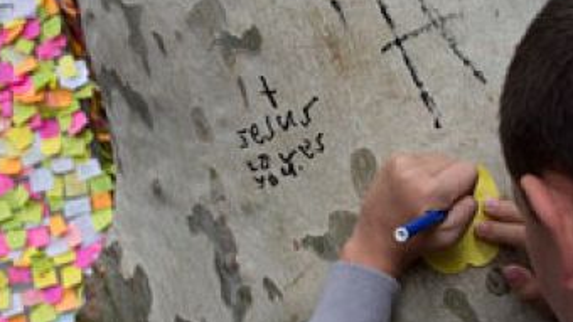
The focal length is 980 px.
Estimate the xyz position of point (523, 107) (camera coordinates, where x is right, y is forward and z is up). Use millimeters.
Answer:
(230, 976, 52)

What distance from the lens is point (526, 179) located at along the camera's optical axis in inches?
38.1

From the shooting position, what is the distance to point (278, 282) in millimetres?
1158

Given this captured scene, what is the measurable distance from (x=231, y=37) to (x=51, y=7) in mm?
3239

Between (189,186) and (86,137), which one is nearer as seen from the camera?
(189,186)

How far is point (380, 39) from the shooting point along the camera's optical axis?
109 cm

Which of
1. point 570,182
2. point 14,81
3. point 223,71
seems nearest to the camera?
point 570,182

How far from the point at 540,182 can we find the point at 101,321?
692mm

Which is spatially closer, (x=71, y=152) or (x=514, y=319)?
(x=514, y=319)

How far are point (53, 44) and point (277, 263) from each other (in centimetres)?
326

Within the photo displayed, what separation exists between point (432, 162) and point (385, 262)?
12cm

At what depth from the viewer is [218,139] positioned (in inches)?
45.3

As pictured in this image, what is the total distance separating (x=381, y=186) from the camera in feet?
3.51

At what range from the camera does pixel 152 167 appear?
126 centimetres

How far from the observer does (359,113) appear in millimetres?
1090

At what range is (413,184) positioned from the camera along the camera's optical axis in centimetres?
104

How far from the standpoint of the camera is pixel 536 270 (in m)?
1.00

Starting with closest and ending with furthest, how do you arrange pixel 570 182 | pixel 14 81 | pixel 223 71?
pixel 570 182 → pixel 223 71 → pixel 14 81

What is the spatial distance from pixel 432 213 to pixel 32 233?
11.6 feet

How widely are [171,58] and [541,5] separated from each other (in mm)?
423

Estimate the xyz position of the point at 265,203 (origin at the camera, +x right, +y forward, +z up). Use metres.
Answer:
(-0.02, 1.14, -0.05)

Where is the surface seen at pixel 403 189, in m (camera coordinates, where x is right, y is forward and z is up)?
(0.12, 1.04, -0.03)

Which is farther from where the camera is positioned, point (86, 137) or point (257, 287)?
point (86, 137)
